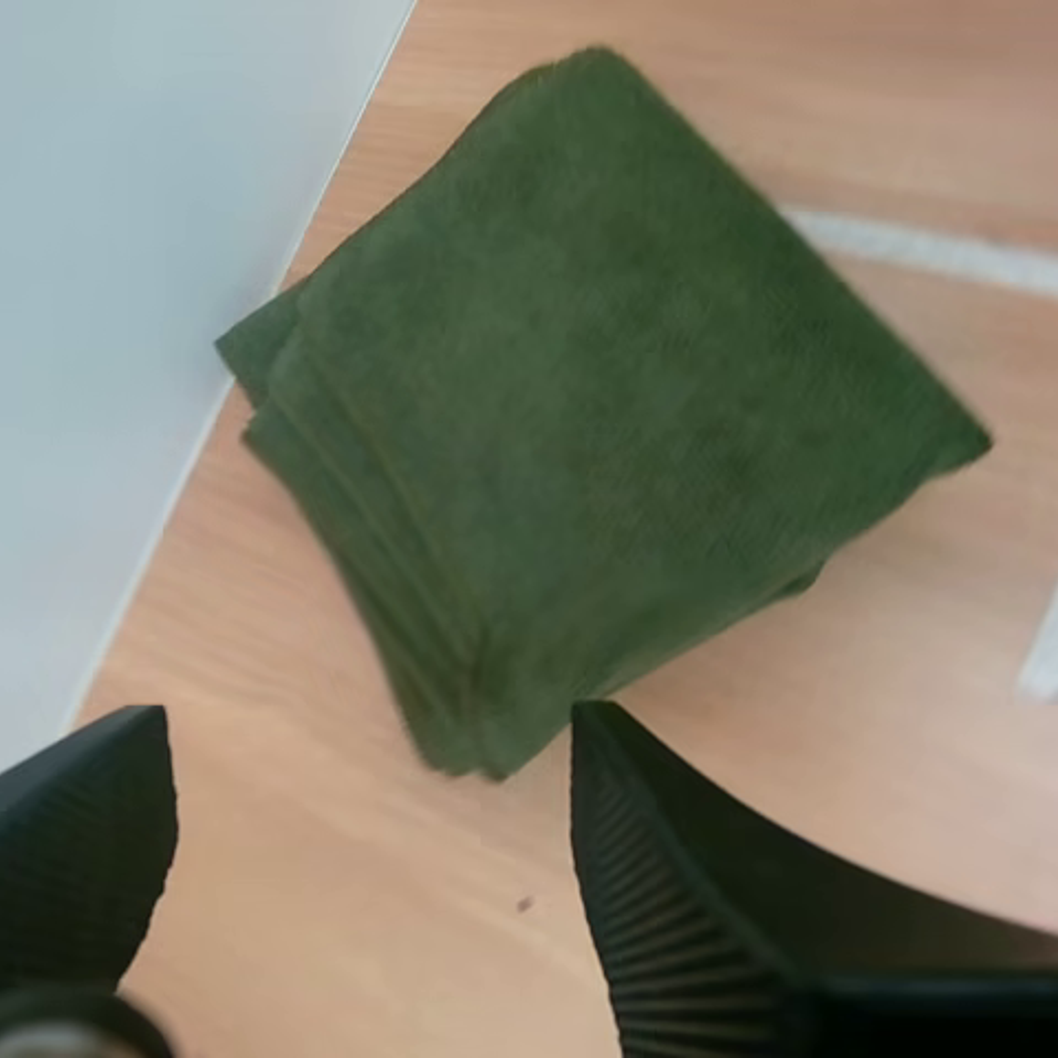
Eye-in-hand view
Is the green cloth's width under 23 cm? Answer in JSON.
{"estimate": true}
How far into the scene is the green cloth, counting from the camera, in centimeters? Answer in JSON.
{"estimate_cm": 27.2}
